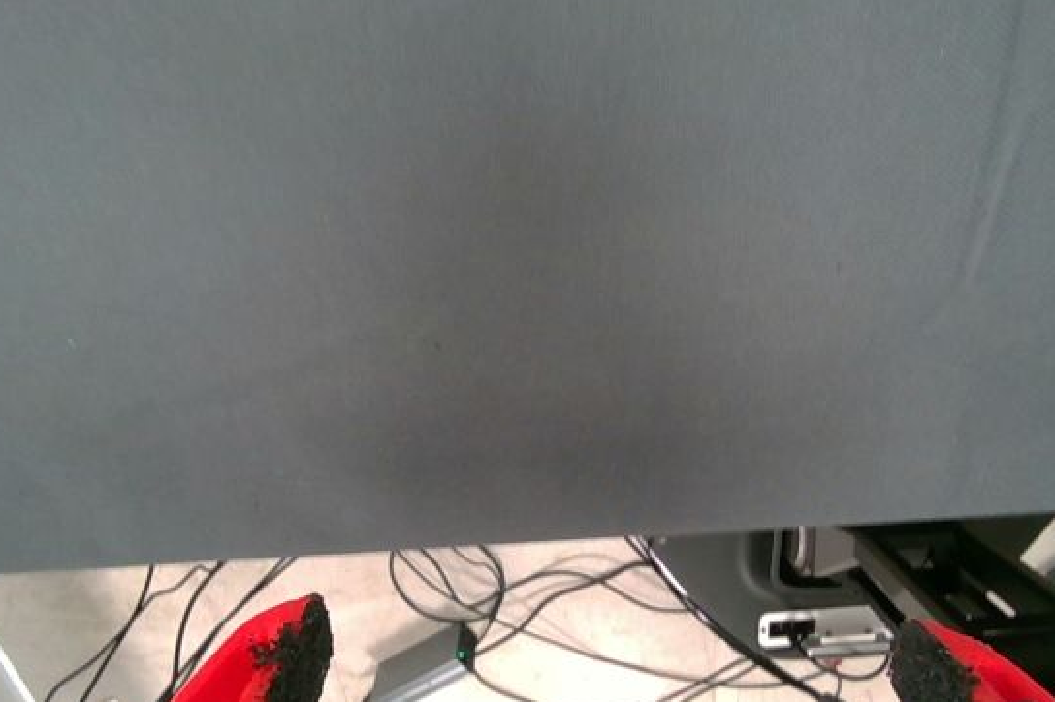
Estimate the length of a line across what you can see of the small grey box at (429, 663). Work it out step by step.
Real size ≈ 23.9 cm
Edge pixels: (368, 698), (478, 637)
Apparent size = √((478 − 368)² + (698 − 637)²) = 126 px
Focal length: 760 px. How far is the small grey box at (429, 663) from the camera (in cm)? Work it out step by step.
Depth = focal length × real size / apparent size = 760 × 23.9 / 126 = 144.2 cm
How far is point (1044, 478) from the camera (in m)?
0.207
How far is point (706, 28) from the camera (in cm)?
15.3
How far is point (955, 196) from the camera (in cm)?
17.0
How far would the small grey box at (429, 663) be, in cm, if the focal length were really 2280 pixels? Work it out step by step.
Depth = focal length × real size / apparent size = 2280 × 23.9 / 126 = 432.5 cm
